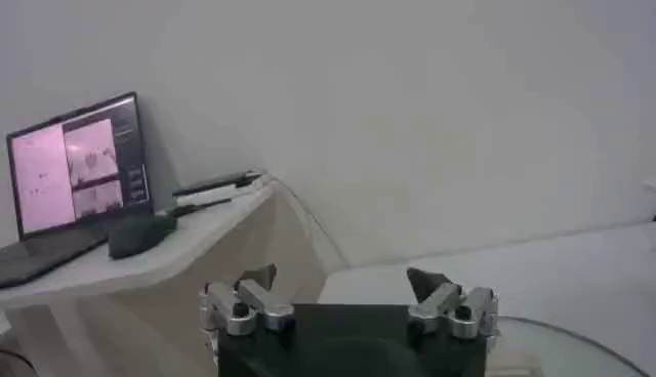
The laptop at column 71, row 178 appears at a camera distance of 73 centimetres.
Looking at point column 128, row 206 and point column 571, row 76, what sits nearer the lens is point column 571, row 76.
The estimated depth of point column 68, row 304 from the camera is 93 centimetres.
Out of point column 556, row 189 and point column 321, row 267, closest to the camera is point column 556, row 189.
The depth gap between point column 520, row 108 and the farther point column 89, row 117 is 19 centimetres.
